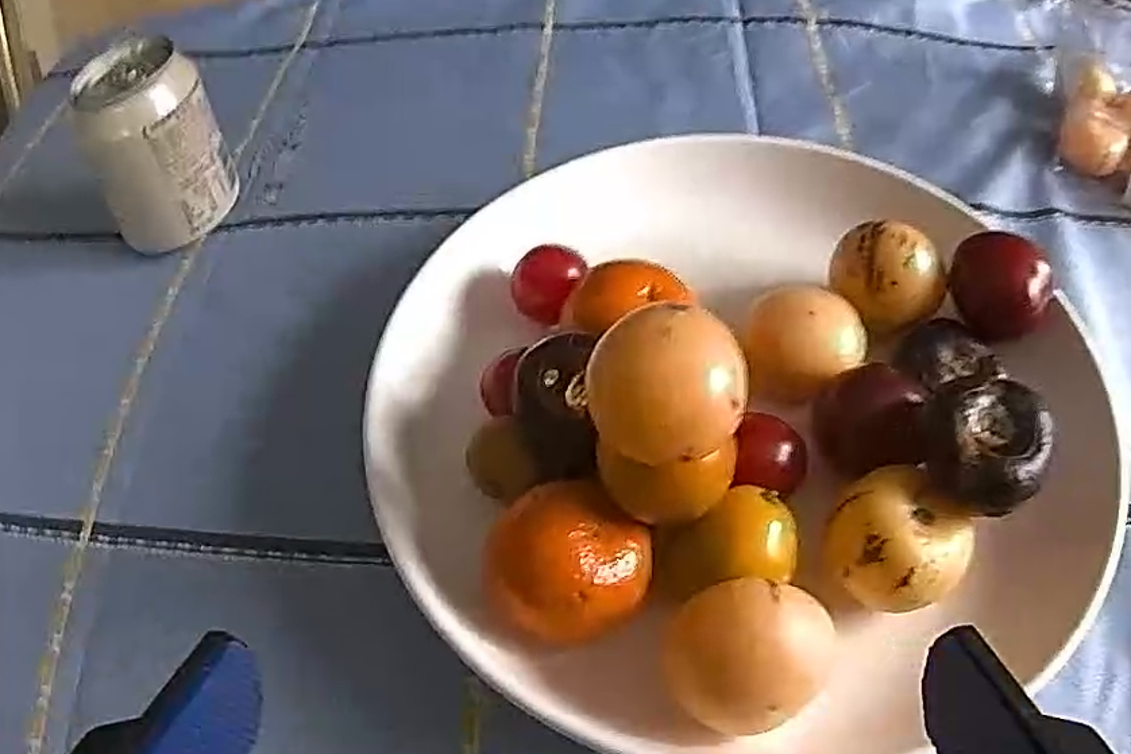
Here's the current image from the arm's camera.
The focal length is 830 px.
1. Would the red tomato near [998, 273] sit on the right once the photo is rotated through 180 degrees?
no
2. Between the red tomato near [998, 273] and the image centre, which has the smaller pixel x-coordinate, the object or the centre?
the centre
